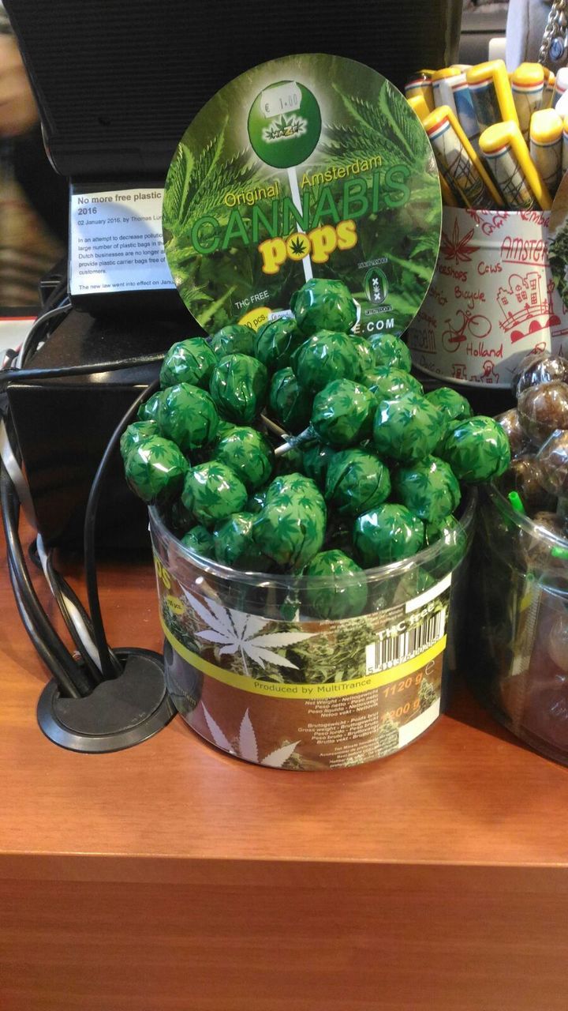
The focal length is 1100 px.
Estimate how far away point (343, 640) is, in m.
0.49
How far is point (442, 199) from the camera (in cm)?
58.3
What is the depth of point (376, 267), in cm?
57.8
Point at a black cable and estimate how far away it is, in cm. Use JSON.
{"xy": [90, 535], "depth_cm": 58.5}
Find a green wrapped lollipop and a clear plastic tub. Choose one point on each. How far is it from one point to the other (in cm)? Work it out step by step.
Green wrapped lollipop: at (290, 529), depth: about 45.0 cm
Clear plastic tub: at (310, 658), depth: about 49.0 cm
Offset across the image: about 5.9 cm
Depth offset = 49.0 - 45.0 = 4.0 cm
Straight-line distance = sqrt(offset across the image^2 + depth offset^2) = sqrt(5.9^2 + 4.0^2) = 7.1 cm
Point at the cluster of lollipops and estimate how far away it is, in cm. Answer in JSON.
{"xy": [306, 446], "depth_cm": 50.2}
